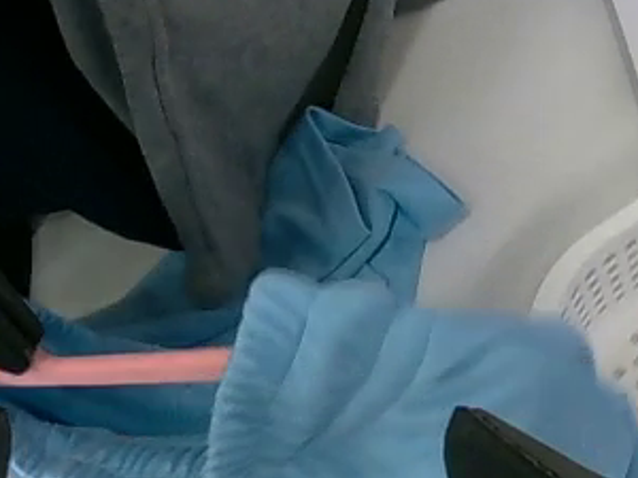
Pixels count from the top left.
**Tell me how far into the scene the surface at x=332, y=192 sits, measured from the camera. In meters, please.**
0.489

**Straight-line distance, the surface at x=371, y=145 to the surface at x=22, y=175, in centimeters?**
19.9

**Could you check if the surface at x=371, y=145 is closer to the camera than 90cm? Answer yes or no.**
yes

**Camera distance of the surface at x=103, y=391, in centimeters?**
28.3

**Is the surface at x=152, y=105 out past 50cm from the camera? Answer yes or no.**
no

